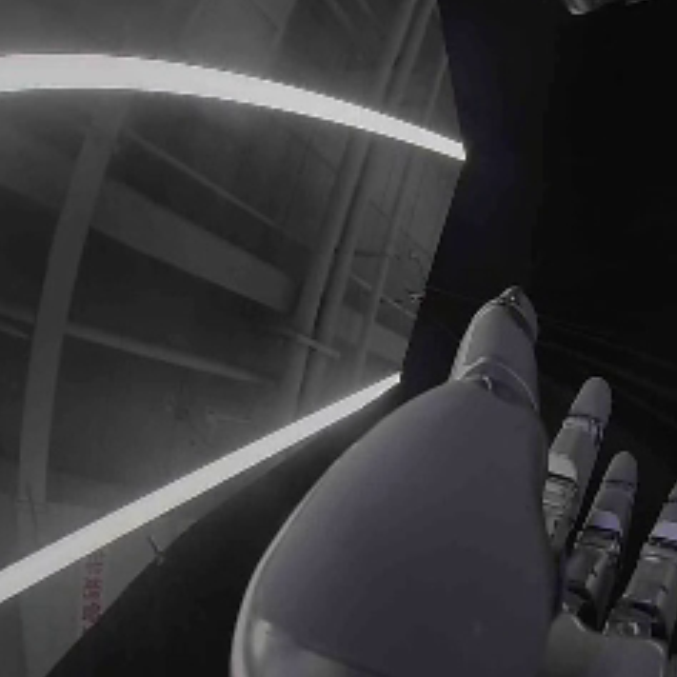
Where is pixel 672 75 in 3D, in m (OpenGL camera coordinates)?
(0.881, 0.640, -0.729)

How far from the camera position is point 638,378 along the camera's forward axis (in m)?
0.878

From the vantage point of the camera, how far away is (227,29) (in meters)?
2.130

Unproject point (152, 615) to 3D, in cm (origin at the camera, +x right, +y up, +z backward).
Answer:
(-49.3, -51.9, -85.0)

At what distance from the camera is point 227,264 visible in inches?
92.77

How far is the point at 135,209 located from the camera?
197.4 cm

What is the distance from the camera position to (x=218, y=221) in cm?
234.4

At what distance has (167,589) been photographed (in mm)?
902

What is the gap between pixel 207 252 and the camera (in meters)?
2.256

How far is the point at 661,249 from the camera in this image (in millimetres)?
912

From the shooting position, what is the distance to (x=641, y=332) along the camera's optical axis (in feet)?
2.984

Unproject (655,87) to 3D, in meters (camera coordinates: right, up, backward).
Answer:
(0.876, 0.637, -0.800)
